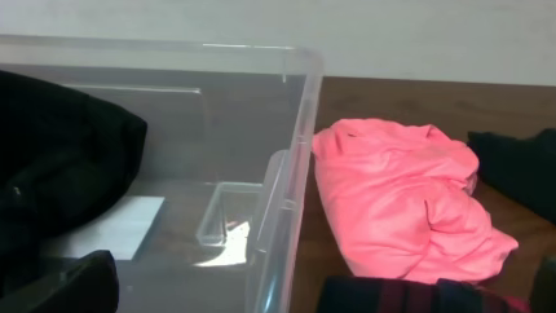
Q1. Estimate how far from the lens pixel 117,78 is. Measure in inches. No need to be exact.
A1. Around 13in

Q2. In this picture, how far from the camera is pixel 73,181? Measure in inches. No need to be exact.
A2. Around 13in

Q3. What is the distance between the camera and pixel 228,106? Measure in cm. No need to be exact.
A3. Around 33cm

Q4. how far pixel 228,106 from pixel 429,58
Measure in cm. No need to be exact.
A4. Around 35cm

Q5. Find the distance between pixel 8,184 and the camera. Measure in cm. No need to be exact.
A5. Around 30cm

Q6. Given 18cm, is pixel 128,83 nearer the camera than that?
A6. Nope

